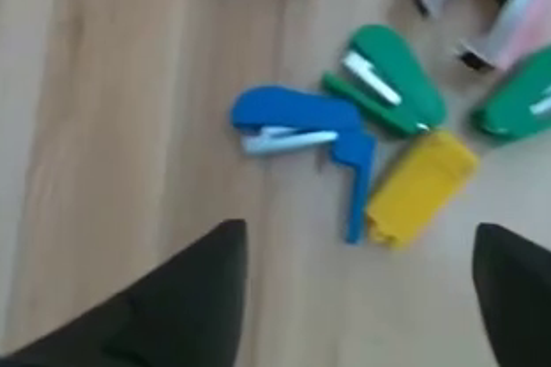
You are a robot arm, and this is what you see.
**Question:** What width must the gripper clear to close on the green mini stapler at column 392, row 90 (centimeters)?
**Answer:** 2.4 cm

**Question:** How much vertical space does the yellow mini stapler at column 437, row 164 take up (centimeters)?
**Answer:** 2.2 cm

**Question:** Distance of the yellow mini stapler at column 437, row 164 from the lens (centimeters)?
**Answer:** 16.9 cm

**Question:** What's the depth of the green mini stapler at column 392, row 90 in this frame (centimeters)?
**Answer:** 17.9 cm

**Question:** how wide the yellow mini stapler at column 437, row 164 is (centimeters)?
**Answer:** 1.7 cm

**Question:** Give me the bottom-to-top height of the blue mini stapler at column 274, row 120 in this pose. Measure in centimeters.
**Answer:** 1.5 cm

